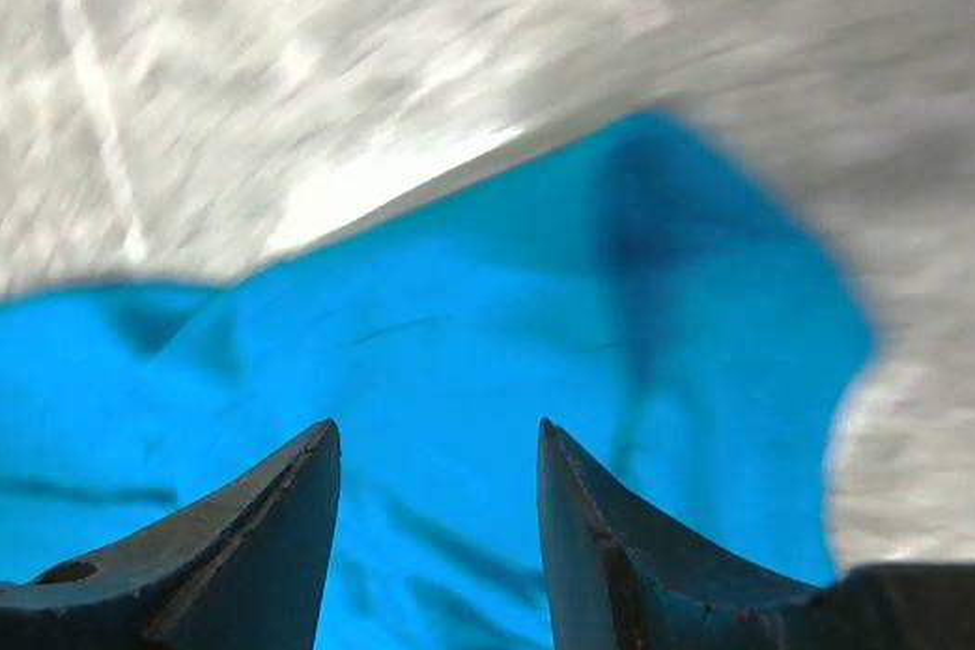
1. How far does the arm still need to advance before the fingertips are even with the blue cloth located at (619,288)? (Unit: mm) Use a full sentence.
Counting only the direction the gripper points, the blue cloth located at (619,288) is ahead of the jaw tips by 53 mm.
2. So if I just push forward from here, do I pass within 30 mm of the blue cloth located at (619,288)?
no
